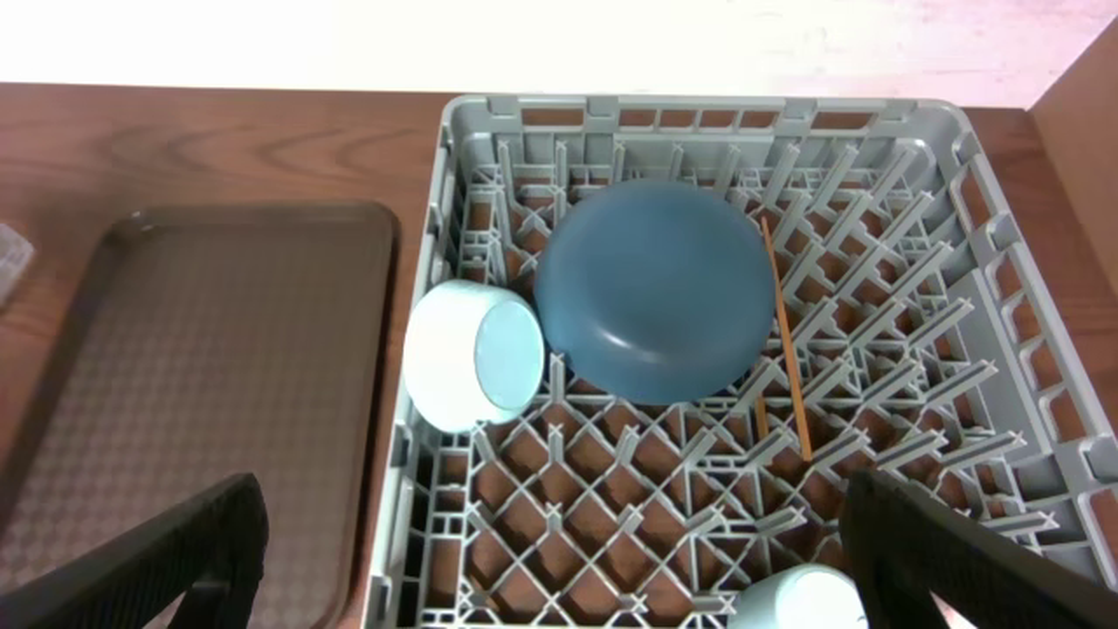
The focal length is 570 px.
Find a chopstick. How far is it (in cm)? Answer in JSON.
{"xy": [790, 359], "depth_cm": 48.7}
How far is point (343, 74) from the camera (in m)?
0.668
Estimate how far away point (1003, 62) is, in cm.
60.9
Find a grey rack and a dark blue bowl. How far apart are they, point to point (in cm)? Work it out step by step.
Grey rack: pixel (600, 514), depth ≈ 44.8 cm
Dark blue bowl: pixel (654, 278), depth ≈ 43.2 cm
Difference in the image plane ≈ 19.0 cm
Depth difference = 44.8 - 43.2 = 1.6 cm
Straight-line distance = √(difference in the image plane² + depth difference²) = √(19.0² + 1.6²) = 19.1 cm
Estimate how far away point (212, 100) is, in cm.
68.4
